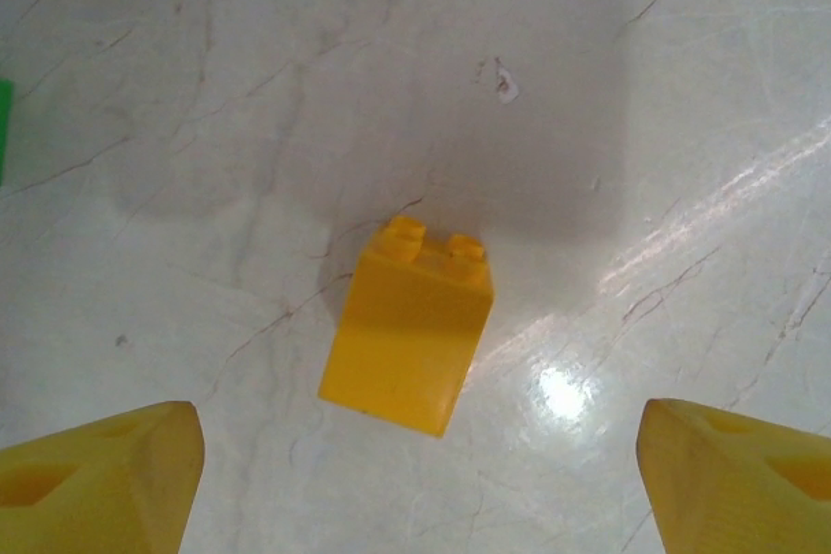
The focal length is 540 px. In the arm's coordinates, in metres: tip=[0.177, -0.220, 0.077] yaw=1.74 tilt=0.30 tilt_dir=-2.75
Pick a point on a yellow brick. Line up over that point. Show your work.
Yellow brick: at (419, 294)
Spot straight below the gripper: (426, 360)
Error right in the image ≈ -0.001 m
Error up in the image ≈ 0.015 m
Image right, in the arm's axes = (cos(yaw), sin(yaw)) = (cos(1.74), sin(1.74)) = (-0.168, 0.986)
Image up, in the arm's axes = (-sin(yaw), cos(yaw)) = (-0.986, -0.168)
Move = error right * image right + error up * image up = -0.001 * (-0.168, 0.986) + 0.015 * (-0.986, -0.168) = (-0.015, -0.004) m
Goal = tip + move = (0.177, -0.220) + (-0.015, -0.004) = (0.162, -0.224) m
Distance to move = sqrt((-0.015)^2 + (-0.004)^2) = 0.016 m
Lined up to begin with (within 0.02 m)? 0.016 < 0.02, so yes
